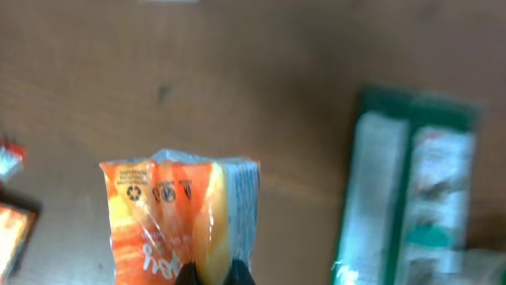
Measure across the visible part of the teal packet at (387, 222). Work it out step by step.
True size: about 14.2 cm
Edge pixels: (344, 216), (464, 233)
Size in pixels = sqrt((464 - 344)^2 + (233 - 216)^2) = 121 px
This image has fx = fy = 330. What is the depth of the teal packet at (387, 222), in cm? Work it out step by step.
Depth = focal length * true size / size in pixels = 330 * 14.2 / 121 = 38.7 cm
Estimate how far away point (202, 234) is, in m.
0.088
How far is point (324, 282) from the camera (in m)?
0.361
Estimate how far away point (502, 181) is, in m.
0.390
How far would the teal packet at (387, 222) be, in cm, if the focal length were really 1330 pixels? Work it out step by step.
Depth = focal length * true size / size in pixels = 1330 * 14.2 / 121 = 156.1 cm
